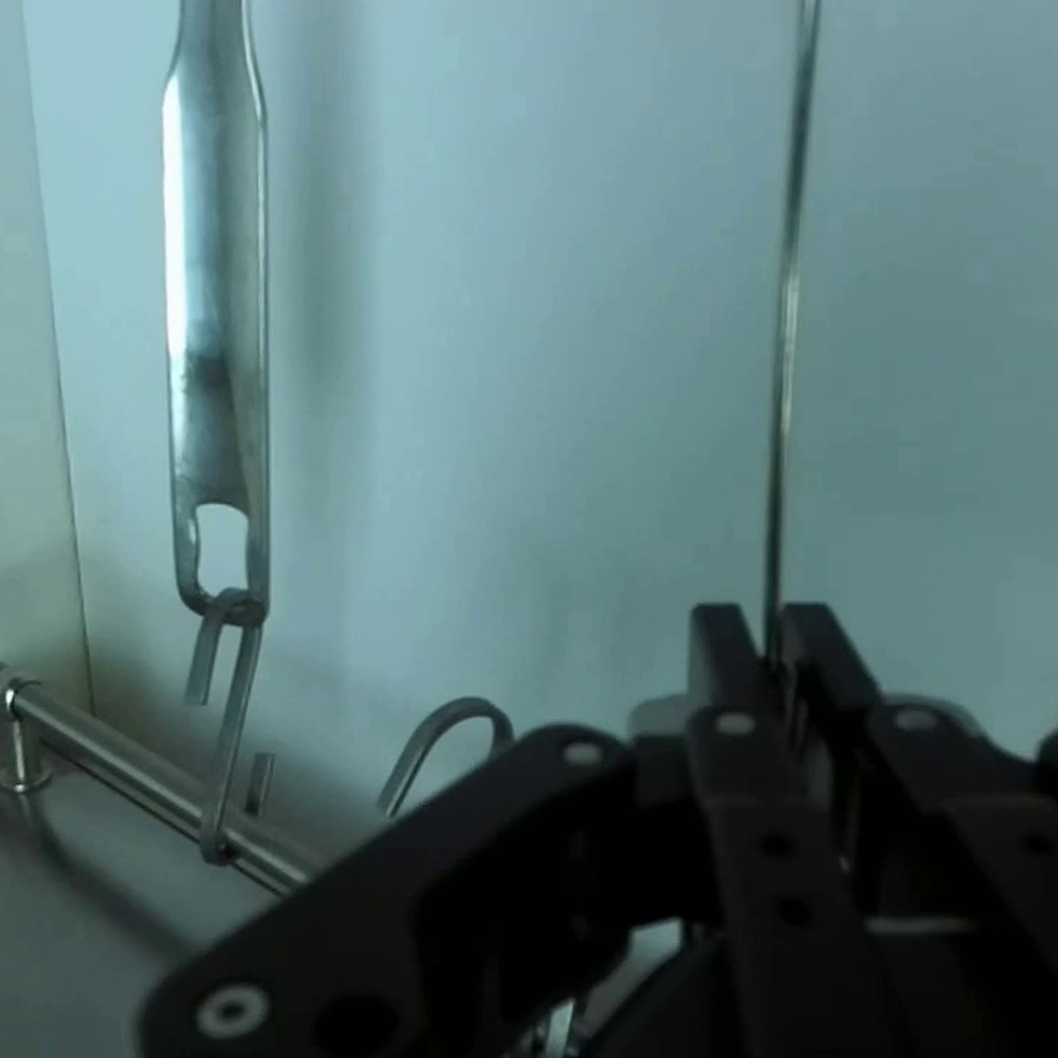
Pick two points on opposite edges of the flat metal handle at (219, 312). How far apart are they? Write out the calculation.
Physical size ≈ 1.9 cm
Endpoints: (166, 314), (265, 312)
Size in pixels = √((265 - 166)² + (314 - 312)²) = 99 px
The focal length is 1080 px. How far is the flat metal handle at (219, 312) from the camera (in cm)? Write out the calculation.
Depth = focal length × physical size / size in pixels = 1080 × 1.9 / 99 = 20.7 cm
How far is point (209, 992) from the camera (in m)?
0.09
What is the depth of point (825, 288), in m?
0.21
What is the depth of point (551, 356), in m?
0.25
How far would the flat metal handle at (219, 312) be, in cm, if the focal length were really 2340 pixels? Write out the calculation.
Depth = focal length × physical size / size in pixels = 2340 × 1.9 / 99 = 44.9 cm
